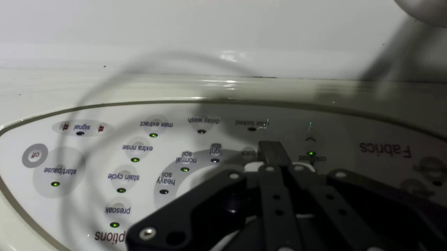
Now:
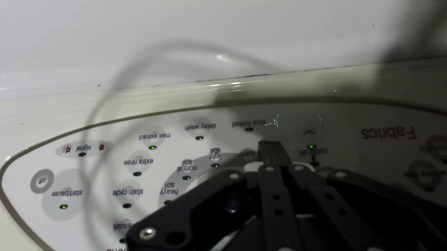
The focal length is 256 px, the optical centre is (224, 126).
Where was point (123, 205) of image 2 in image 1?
[118, 190]
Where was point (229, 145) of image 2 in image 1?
[230, 142]
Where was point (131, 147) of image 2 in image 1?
[131, 133]
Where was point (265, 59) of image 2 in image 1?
[275, 62]
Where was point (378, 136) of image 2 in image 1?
[375, 151]
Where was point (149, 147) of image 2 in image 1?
[150, 134]
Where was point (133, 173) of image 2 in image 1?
[131, 159]
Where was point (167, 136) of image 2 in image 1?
[169, 126]
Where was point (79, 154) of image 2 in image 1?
[76, 133]
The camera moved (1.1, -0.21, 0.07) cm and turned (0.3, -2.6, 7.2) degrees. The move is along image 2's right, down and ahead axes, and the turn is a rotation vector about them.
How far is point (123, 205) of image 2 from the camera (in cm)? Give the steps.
Match in image 1: (118, 190)
Lens distortion: small
With the camera's turn undone = (118, 190) rotated by (-0.3, 2.6, -7.2) degrees = (140, 202)
Parallax in x = 140 - 123 = 17 px
Pixels from centre = 140 - 224 = -84 px
Depth = (focal length * move right - pixels from centre * move ahead) / parallax = (256 * 1.1 - (-84) * 0.07) / 17 = (281.6 - (-5.88)) / 17 = 287.48 / 17 = 16.9 cm
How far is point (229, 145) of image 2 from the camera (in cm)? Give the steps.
Match in image 1: (230, 142)
Lens distortion: small
With the camera's turn undone = (230, 142) rotated by (-0.3, 2.6, -7.2) degrees = (244, 142)
Parallax in x = 244 - 229 = 15 px
Pixels from centre = 244 - 224 = 20 px
Depth = (focal length * move right - pixels from centre * move ahead) / parallax = (256 * 1.1 - 20 * 0.07) / 15 = (281.6 - 1.4) / 15 = 280.2 / 15 = 18.7 cm
